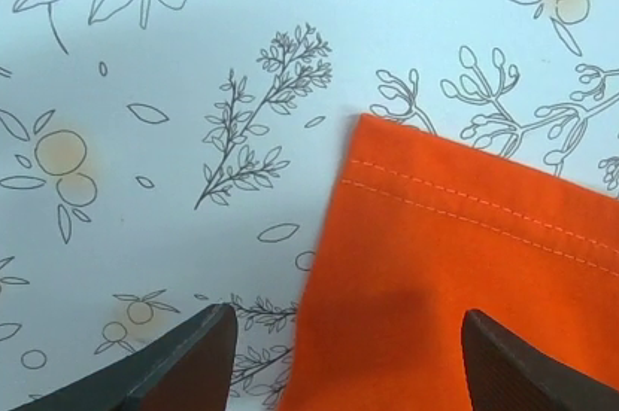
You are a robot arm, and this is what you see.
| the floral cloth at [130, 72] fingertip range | 82 mm |
